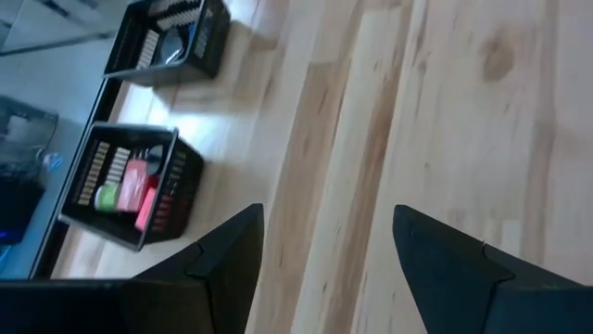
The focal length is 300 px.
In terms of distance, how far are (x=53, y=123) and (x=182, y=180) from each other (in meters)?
3.06

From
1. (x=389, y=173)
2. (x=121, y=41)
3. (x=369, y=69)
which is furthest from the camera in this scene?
(x=121, y=41)

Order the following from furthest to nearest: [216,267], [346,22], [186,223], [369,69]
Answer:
[186,223] > [346,22] > [369,69] > [216,267]

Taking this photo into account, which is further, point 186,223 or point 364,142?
point 186,223

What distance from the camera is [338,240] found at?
0.746 ft

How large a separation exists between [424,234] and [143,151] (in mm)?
345

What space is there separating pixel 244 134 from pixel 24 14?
15.266 feet

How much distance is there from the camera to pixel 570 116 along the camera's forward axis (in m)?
0.18

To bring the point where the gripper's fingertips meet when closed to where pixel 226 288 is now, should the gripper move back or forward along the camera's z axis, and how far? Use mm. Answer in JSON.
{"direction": "back", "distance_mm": 39}

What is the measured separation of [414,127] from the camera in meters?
0.22

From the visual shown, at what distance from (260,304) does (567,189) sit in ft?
0.73

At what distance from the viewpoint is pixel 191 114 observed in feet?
1.15

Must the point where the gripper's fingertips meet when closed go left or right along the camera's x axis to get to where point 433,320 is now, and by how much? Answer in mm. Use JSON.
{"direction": "right", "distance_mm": 26}

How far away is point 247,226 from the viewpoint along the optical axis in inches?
3.39

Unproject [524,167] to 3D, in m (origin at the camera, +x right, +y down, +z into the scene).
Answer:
(0.140, -0.001, 0.184)

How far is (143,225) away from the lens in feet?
0.93

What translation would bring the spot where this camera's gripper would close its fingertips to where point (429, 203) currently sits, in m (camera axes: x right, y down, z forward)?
(0.080, 0.004, 0.095)

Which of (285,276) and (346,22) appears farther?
(346,22)

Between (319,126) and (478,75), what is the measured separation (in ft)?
0.41

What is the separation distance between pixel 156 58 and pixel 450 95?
0.38m

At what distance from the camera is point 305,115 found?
27.3 cm

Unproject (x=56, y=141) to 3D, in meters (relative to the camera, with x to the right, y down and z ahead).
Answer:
(-1.975, -0.227, 2.420)

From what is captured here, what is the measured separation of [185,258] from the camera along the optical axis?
0.07 meters

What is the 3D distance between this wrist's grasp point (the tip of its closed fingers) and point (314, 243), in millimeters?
132

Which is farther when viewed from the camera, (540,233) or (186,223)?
(186,223)

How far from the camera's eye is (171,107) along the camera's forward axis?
373 millimetres

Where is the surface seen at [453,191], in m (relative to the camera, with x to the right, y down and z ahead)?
(0.104, 0.015, 0.199)
